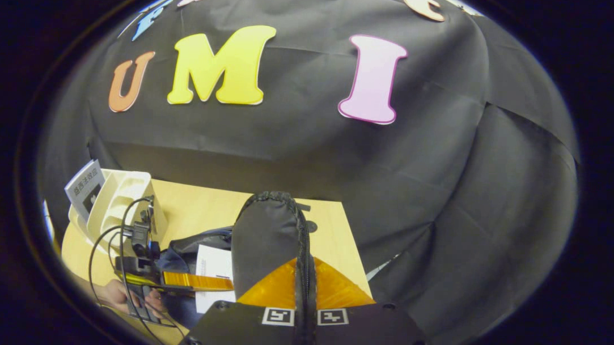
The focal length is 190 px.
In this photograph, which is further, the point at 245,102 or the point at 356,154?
the point at 356,154

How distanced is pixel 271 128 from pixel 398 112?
0.371 metres

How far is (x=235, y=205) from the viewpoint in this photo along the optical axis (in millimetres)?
607

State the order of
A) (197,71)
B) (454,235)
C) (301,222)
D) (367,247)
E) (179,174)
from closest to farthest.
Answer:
(301,222) < (197,71) < (454,235) < (179,174) < (367,247)

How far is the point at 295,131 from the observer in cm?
52.5

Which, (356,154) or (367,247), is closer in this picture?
(356,154)

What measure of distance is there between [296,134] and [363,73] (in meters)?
0.275

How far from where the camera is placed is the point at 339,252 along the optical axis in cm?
48.8

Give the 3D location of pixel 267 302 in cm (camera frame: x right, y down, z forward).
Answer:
(-2.0, 7.3, 7.0)

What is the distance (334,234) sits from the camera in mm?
556

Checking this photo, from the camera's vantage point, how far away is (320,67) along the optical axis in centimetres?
43.1

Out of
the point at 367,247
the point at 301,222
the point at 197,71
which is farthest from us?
the point at 367,247

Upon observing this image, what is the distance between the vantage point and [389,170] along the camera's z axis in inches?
22.71

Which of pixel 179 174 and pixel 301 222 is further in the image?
pixel 179 174

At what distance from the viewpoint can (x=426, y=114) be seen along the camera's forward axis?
0.468 meters

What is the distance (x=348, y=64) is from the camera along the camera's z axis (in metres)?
0.416

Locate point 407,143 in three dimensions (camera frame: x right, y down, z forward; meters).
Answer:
(0.311, -0.113, 0.520)

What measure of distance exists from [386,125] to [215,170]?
582 mm

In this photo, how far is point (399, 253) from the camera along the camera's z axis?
729mm

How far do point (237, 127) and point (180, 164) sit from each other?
11.88 inches

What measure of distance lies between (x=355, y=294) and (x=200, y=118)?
24.83 inches

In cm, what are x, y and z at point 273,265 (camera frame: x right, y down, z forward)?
(-2.9, 9.1, 14.3)

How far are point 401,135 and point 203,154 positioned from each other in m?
0.640
